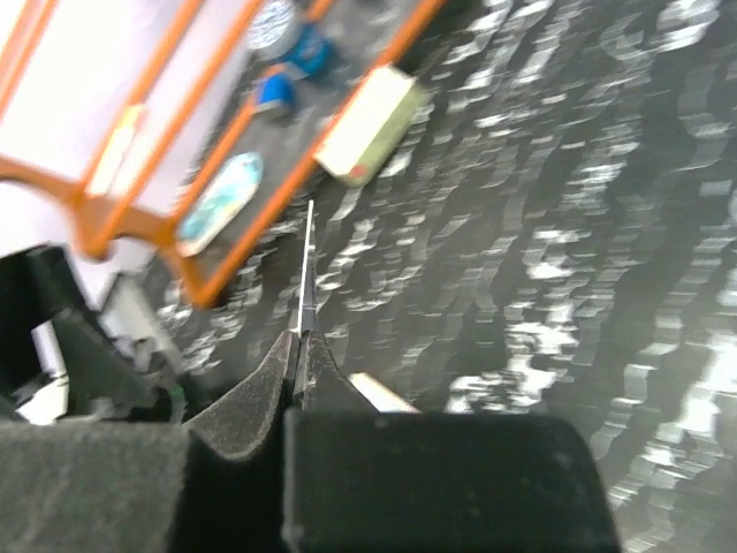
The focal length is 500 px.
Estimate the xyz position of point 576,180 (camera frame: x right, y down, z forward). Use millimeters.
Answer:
(160, -74, 401)

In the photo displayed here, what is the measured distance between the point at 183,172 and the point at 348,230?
0.379 meters

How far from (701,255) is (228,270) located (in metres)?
0.476

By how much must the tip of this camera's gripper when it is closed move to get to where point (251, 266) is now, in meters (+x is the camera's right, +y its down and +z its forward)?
(-0.127, -0.031, 0.470)

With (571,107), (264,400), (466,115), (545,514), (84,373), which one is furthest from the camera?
(466,115)

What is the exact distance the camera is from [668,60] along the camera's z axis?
1.258ft

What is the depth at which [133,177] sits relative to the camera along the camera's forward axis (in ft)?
1.787

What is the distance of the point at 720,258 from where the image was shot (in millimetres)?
334

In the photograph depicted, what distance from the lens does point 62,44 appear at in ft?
2.061

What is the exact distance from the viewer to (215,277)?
621 millimetres

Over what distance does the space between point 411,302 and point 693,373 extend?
216 millimetres

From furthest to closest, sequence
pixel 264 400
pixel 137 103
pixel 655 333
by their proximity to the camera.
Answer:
1. pixel 137 103
2. pixel 655 333
3. pixel 264 400

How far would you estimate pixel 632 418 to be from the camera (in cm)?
33.8

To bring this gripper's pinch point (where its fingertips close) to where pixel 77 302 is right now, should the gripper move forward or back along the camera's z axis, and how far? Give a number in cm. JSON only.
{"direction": "forward", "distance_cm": 15.7}

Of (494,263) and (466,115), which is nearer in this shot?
(494,263)

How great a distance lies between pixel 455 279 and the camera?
0.443 meters

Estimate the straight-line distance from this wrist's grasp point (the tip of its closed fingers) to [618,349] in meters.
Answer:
0.282

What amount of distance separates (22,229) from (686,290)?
0.815 meters

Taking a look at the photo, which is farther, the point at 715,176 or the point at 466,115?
the point at 466,115

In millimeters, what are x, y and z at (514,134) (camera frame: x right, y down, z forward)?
(125, -123, 444)

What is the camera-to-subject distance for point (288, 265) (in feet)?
1.893

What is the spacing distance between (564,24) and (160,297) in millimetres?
620

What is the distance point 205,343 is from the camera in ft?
2.089

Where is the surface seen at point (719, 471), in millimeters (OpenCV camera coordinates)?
(204, 114, 306)

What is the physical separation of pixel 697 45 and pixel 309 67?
0.387 meters

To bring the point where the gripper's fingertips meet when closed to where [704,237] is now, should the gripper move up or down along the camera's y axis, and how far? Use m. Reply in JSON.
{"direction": "up", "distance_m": 0.044}

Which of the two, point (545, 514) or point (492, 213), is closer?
point (545, 514)
